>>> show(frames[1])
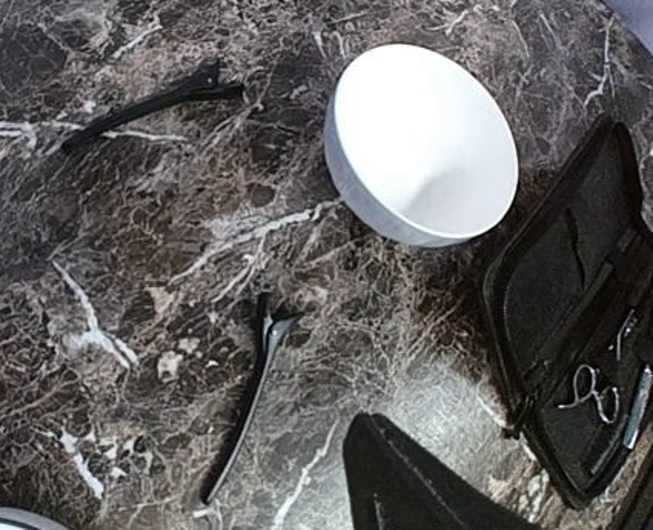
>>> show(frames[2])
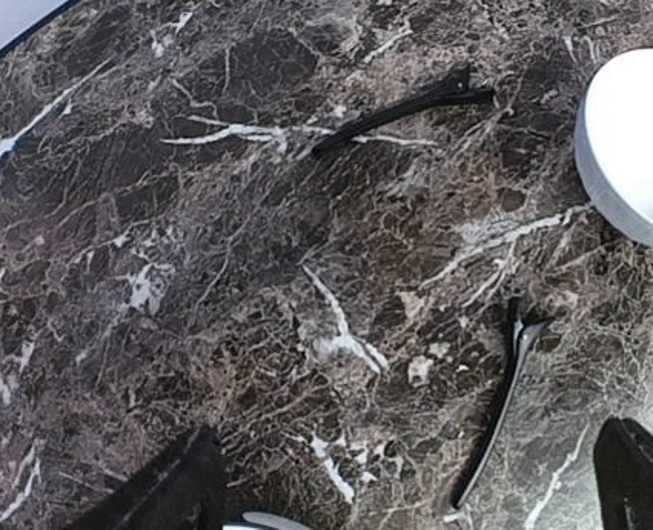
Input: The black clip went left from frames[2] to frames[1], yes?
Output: Yes.
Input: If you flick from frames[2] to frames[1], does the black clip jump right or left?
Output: Left.
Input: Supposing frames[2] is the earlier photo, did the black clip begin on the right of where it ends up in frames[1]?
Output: Yes.
